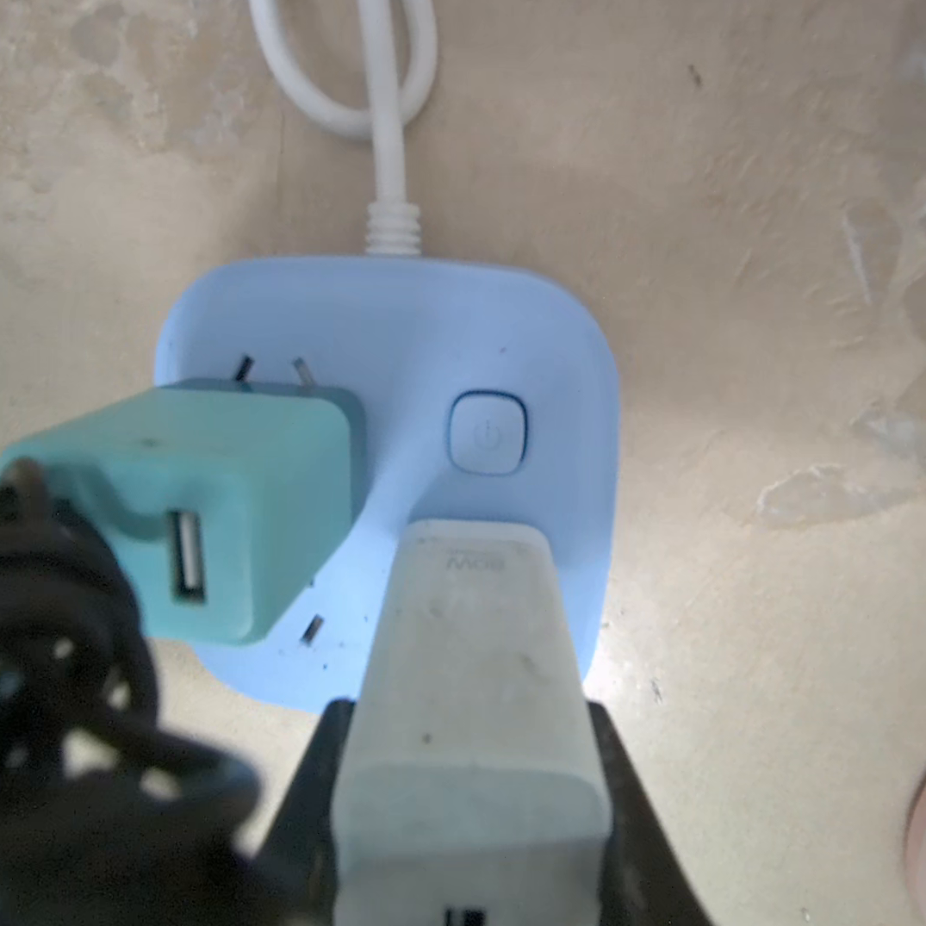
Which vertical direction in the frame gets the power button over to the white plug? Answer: down
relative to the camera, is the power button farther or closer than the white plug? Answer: farther
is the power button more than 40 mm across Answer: no
